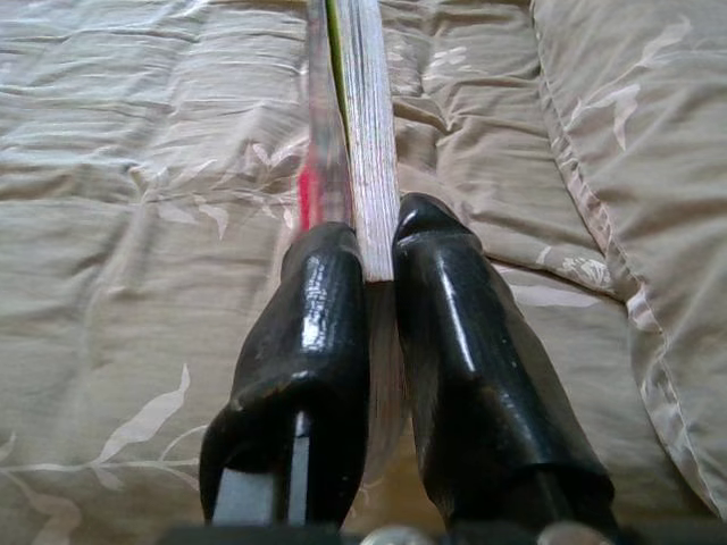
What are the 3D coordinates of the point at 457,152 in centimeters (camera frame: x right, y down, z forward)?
(9.6, -11.4, 44.6)

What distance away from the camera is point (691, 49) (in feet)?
1.18

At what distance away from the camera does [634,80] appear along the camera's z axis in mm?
368

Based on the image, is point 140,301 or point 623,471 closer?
point 623,471

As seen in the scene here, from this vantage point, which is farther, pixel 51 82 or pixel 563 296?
pixel 51 82

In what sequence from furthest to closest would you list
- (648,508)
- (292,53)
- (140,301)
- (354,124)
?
(292,53) > (140,301) > (648,508) > (354,124)

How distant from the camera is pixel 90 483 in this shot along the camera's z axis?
27.0 cm

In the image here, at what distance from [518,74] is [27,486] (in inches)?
22.77

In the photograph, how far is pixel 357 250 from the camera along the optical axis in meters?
0.08

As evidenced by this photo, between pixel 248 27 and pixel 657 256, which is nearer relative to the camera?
pixel 657 256

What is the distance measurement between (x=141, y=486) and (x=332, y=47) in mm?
275

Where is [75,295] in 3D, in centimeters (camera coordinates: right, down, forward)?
(-21.2, 2.0, 33.8)

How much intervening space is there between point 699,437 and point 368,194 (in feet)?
0.86

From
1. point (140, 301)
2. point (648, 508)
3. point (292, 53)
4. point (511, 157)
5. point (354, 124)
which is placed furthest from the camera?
point (292, 53)

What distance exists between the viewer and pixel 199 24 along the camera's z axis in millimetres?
572

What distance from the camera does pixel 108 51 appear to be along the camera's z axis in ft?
1.74

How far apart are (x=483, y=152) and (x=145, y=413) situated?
364 mm

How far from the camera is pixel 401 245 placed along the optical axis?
0.261 ft

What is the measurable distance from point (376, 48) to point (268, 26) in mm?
547

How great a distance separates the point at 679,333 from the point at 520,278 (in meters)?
0.11

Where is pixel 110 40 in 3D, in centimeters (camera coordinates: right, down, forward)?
(-29.8, -27.5, 54.3)

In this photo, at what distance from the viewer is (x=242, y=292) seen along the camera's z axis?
34.2cm

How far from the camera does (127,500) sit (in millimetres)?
269
